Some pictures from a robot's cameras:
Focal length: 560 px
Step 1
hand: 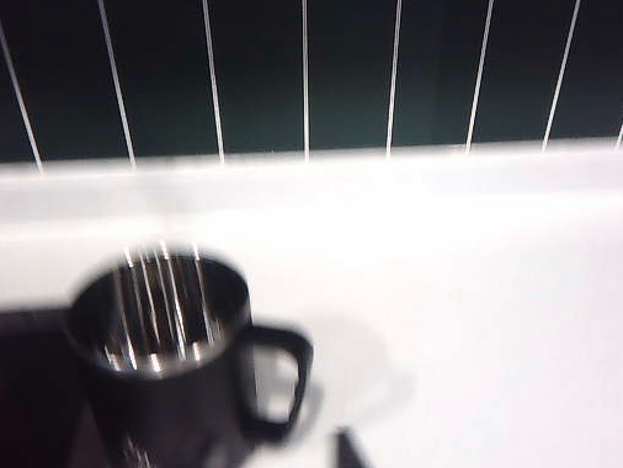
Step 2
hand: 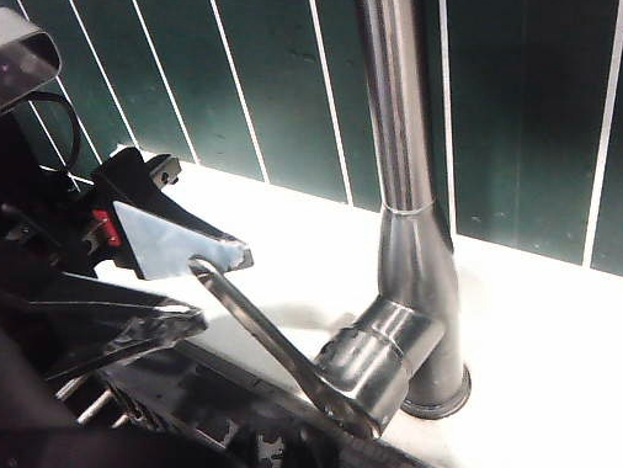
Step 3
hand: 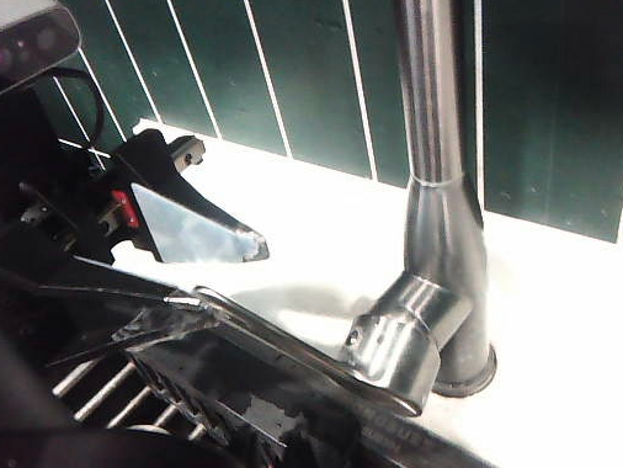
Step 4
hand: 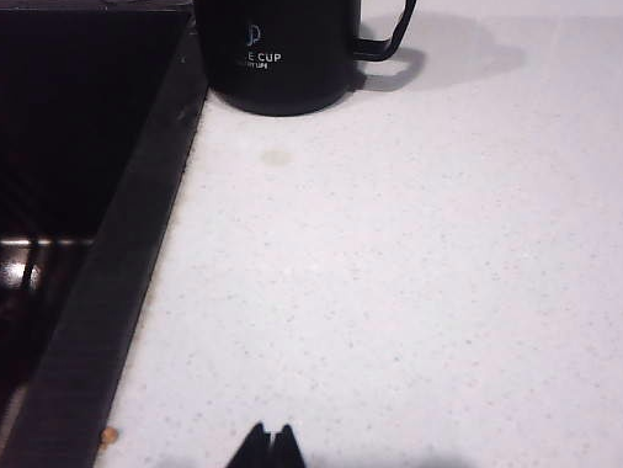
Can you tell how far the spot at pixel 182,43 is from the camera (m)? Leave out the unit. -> 0.336
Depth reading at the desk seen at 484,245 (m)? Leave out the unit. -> 0.214
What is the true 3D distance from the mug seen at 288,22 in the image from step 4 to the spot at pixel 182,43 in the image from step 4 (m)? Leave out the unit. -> 0.116
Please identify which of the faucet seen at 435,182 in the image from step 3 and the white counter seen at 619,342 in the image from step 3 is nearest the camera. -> faucet
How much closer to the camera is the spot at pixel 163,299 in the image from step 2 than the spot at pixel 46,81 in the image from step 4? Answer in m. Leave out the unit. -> 0.201
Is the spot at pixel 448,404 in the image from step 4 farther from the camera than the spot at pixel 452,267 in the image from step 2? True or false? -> False
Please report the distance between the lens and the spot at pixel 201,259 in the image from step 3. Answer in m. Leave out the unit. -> 0.246
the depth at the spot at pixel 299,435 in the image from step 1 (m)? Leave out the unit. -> 0.332
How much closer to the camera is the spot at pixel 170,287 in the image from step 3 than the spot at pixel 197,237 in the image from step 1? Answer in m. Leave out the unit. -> 0.303
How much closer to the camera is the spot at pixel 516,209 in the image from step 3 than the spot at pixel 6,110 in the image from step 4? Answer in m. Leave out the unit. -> 0.101
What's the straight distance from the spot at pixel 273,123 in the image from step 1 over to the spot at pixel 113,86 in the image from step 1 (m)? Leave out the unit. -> 0.132
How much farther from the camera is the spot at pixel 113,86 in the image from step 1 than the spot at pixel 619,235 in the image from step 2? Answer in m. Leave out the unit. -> 0.177
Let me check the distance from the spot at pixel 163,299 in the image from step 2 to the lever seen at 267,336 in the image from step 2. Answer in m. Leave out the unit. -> 0.053
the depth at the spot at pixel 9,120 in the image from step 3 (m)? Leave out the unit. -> 0.232
